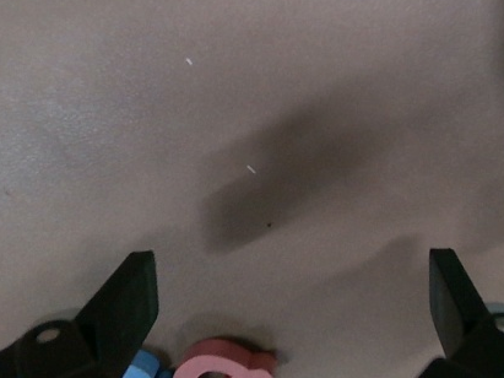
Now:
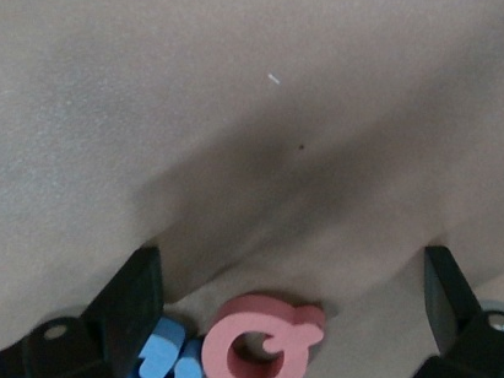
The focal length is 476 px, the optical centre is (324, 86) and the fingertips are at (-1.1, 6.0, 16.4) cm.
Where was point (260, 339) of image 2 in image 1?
[220, 376]
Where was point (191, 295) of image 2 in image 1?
[168, 331]
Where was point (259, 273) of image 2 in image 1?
[225, 322]
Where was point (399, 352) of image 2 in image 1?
out of view
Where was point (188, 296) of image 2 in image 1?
[165, 331]
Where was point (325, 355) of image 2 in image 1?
out of view
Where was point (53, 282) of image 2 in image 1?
[42, 292]
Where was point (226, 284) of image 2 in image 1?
[197, 327]
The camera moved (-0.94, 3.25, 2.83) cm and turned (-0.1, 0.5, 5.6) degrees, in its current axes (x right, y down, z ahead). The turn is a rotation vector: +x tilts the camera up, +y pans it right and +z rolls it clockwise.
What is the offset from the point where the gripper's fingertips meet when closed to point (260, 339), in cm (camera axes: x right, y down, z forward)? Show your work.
Same point in image 1: (220, 376)
Lens distortion: small
With the camera's turn undone = (220, 376) rotated by (0.1, -0.5, -5.6) degrees = (245, 384)
Shift in y = 384 - 339 = 45 px
Pixels from centre = 384 - 86 = 298 px
Depth = (focal length * move down - pixels from centre * move ahead) / shift = (476 * 3.25 - 298 * 2.83) / 45 = (1547 - 843.34) / 45 = 703.66 / 45 = 15.6 cm
Right of the camera = (x - centre x) * depth / focal length = (260 - 324) * 15.6 / 476 = -2.1 cm
Down from the camera = (y - centre y) * depth / focal length = (339 - 86) * 15.6 / 476 = 8.3 cm
Offset = (right, down, depth) - fingertips = (-2.1, 8.3, 15.6) - (-1.1, 6.0, 16.4) = (-1.0, 2.3, -0.8) cm
Between the fingers? no
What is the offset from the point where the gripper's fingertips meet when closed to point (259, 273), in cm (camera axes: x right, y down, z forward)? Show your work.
Same point in image 1: (225, 322)
Lens distortion: small
With the camera's turn undone = (225, 322) rotated by (0.1, -0.5, -5.6) degrees = (244, 330)
Shift in y = 330 - 273 = 57 px
Pixels from centre = 330 - 86 = 244 px
Depth = (focal length * move down - pixels from centre * move ahead) / shift = (476 * 3.25 - 244 * 2.83) / 57 = (1547 - 690.52) / 57 = 856.48 / 57 = 15.0 cm
Right of the camera = (x - centre x) * depth / focal length = (259 - 324) * 15.0 / 476 = -2.0 cm
Down from the camera = (y - centre y) * depth / focal length = (273 - 86) * 15.0 / 476 = 5.9 cm
Offset = (right, down, depth) - fingertips = (-2.0, 5.9, 15.0) - (-1.1, 6.0, 16.4) = (-0.9, -0.1, -1.4) cm
Between the fingers? yes
